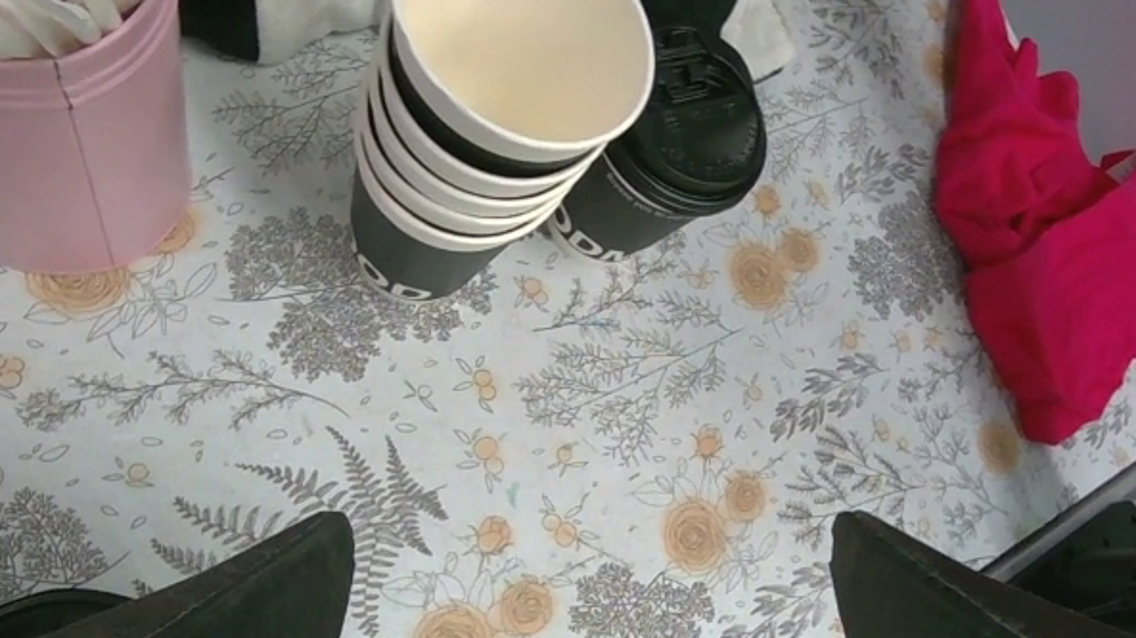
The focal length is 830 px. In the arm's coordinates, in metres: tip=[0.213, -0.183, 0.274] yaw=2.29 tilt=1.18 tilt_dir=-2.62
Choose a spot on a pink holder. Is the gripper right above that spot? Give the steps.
Pink holder: at (41, 129)
Spot straight below the gripper: (359, 588)
Error right in the picture ≈ -0.127 m
Error up in the picture ≈ 0.128 m
Picture right, in the arm's axes = (cos(yaw), sin(yaw)) = (cos(2.29), sin(2.29)) = (-0.659, 0.752)
Picture up, in the arm's axes = (-sin(yaw), cos(yaw)) = (-0.752, -0.659)
Move = error right × picture right + error up × picture up = -0.127 × (-0.659, 0.752) + 0.128 × (-0.752, -0.659) = (-0.013, -0.180) m
Target = tip + move = (0.213, -0.183) + (-0.013, -0.180) = (0.200, -0.363) m
Length of the move = √((-0.013)² + (-0.180)²) = 0.180 m
Lined up (within 0.02 m)? 0.180 ≥ 0.02, so no
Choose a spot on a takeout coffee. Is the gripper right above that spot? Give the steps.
Takeout coffee: at (677, 129)
Spot straight below the gripper: (359, 588)
Error right in the picture ≈ 0.102 m
Error up in the picture ≈ 0.197 m
Picture right, in the arm's axes = (cos(yaw), sin(yaw)) = (cos(2.29), sin(2.29)) = (-0.659, 0.752)
Picture up, in the arm's axes = (-sin(yaw), cos(yaw)) = (-0.752, -0.659)
Move = error right × picture right + error up × picture up = 0.102 × (-0.659, 0.752) + 0.197 × (-0.752, -0.659) = (-0.215, -0.053) m
Target = tip + move = (0.213, -0.183) + (-0.215, -0.053) = (-0.002, -0.236) m
Length of the move = √((-0.215)² + (-0.053)²) = 0.221 m
Lined up (within 0.02 m)? 0.221 ≥ 0.02, so no
